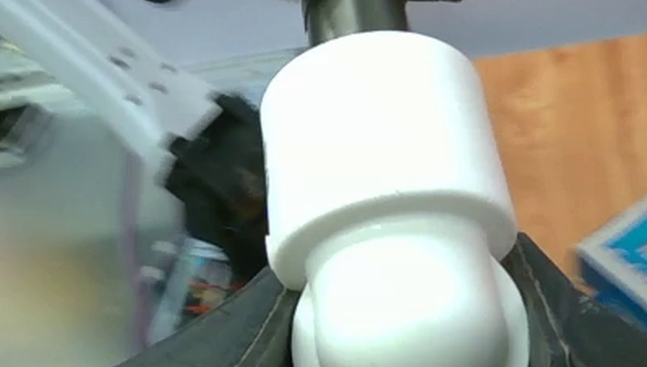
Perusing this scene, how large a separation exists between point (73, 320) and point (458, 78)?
568mm

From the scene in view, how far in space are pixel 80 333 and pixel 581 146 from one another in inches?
17.46

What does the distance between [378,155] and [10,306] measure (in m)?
0.633

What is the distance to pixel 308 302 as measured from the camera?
0.348 ft

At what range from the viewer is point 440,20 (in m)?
0.743

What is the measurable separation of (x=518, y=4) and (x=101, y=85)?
439 mm

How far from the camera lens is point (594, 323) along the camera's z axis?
0.090m

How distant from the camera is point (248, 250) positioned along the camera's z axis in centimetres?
52.3

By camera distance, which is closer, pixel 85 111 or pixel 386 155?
pixel 386 155

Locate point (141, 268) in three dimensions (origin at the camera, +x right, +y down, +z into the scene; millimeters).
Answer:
(-154, 73, 630)

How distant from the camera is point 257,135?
49.1 cm

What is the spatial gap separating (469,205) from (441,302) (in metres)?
0.016

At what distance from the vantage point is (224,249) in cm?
51.8

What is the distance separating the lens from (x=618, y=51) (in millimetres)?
634

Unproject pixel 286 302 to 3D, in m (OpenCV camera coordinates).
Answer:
(-0.005, 0.018, 0.106)

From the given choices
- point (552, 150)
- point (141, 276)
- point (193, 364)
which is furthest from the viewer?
point (141, 276)

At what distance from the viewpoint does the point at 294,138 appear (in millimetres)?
110

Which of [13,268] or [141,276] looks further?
[13,268]

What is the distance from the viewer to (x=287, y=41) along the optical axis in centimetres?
80.6

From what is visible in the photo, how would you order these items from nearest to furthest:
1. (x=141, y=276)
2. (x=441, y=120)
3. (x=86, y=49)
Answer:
(x=441, y=120) → (x=86, y=49) → (x=141, y=276)

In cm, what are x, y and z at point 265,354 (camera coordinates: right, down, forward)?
(-0.7, 2.1, 8.6)

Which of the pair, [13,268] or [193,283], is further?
[13,268]

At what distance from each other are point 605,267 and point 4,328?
1.650ft
